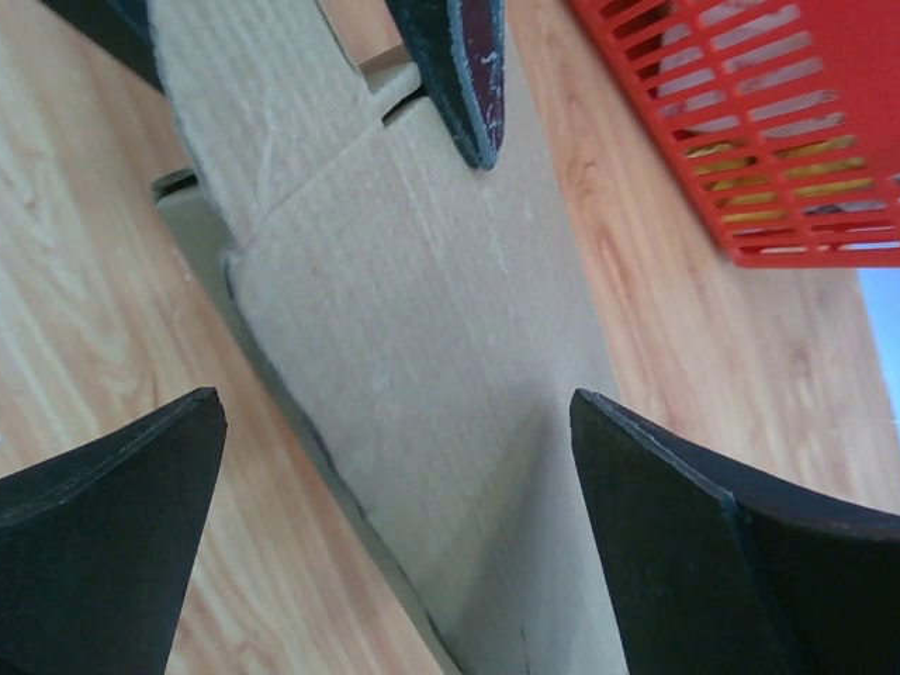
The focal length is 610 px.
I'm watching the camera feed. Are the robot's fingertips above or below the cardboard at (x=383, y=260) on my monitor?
In the shot, the robot's fingertips are below the cardboard at (x=383, y=260).
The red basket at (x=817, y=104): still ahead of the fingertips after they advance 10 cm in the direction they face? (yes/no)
yes
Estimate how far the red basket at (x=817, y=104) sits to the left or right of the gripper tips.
22.2 cm to the right, more or less.
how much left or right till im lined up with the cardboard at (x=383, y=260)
About 0.3 cm to the right, I think.
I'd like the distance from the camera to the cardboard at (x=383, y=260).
That's 10.4 cm.
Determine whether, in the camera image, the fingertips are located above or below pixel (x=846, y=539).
In the camera image, the fingertips are above pixel (x=846, y=539).
